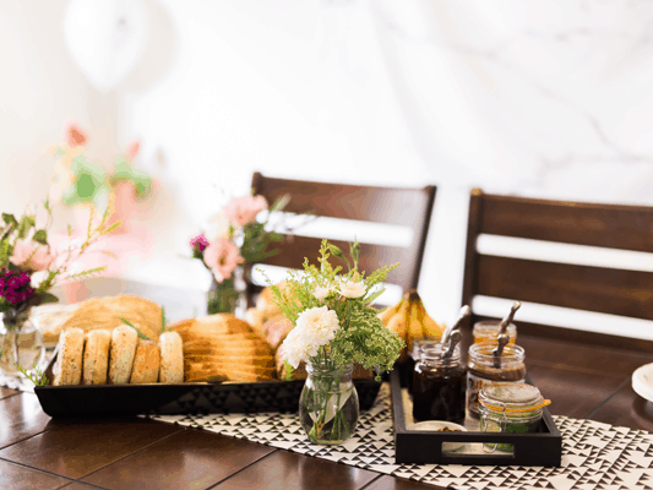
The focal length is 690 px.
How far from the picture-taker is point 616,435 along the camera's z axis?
103 cm

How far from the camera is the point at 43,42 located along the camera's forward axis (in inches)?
130

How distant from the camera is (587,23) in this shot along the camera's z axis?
242cm

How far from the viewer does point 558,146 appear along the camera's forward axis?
2.53 m

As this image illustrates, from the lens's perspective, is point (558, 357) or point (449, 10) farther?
point (449, 10)

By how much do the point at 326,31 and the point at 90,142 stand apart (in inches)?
56.4

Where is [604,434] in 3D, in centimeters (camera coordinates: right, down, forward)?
(42, 28, 103)

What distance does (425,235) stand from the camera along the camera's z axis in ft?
5.63

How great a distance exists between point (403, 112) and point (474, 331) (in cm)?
168

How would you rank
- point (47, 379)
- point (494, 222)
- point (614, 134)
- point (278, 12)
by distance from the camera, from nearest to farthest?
point (47, 379) → point (494, 222) → point (614, 134) → point (278, 12)

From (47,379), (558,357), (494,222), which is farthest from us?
(494,222)

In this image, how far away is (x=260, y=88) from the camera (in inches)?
124

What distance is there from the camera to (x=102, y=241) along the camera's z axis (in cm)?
336

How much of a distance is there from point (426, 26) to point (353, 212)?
122 centimetres

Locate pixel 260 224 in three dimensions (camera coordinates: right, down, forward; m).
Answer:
(-0.14, -0.04, 1.43)

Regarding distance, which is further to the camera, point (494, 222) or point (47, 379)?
point (494, 222)

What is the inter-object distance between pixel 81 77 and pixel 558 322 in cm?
259

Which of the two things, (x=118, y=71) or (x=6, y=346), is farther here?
(x=118, y=71)

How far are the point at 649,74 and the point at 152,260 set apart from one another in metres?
2.42

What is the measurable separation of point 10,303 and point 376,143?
1969 millimetres

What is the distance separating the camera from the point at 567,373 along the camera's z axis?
129cm

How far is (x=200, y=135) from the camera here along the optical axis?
3.36 m

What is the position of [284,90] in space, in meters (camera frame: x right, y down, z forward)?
(-0.19, -0.70, 3.10)
